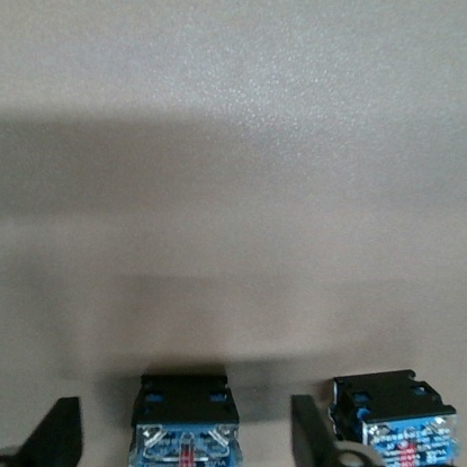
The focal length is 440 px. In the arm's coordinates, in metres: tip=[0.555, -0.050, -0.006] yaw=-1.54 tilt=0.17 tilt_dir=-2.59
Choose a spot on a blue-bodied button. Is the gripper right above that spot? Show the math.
Blue-bodied button: at (185, 448)
Where the gripper would land: (185, 410)
Offset right in the picture ≈ -0.001 m
Offset up in the picture ≈ 0.004 m
Picture right, in the arm's axes = (cos(yaw), sin(yaw)) = (cos(-1.54), sin(-1.54)) = (0.031, -1.000)
Picture up, in the arm's axes = (-sin(yaw), cos(yaw)) = (1.000, 0.031)
Move = offset right * picture right + offset up * picture up = -0.001 * (0.031, -1.000) + 0.004 * (1.000, 0.031) = (0.004, 0.001) m
Target = tip + move = (0.555, -0.050) + (0.004, 0.001) = (0.559, -0.049) m
Length of the move = sqrt(0.004^2 + 0.001^2) = 0.004 m
Lined up (within 0.02 m)? 0.004 < 0.02, so yes
